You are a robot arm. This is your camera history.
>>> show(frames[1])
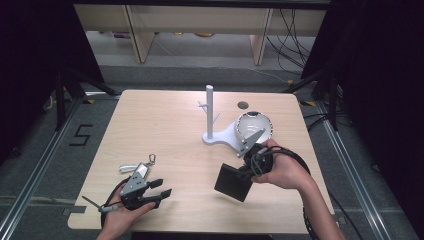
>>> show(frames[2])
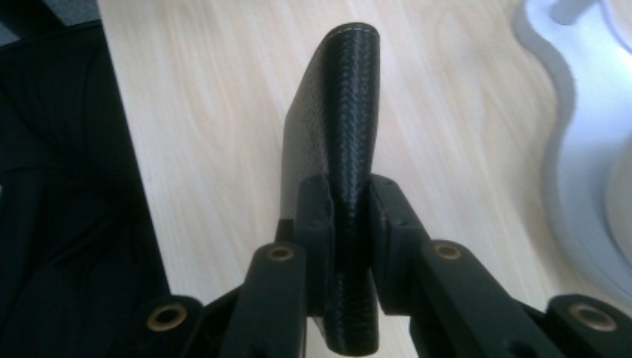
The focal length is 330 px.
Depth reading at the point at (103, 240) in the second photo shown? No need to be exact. 280 mm
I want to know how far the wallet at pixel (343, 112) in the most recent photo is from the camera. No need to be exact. 86 mm
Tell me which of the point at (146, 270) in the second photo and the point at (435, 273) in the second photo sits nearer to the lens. the point at (435, 273) in the second photo
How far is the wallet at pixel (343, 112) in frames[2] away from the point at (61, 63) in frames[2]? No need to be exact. 388 mm
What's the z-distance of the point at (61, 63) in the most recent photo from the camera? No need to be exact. 340 mm
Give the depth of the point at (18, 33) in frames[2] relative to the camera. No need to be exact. 432 mm
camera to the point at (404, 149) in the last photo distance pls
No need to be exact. 233 mm
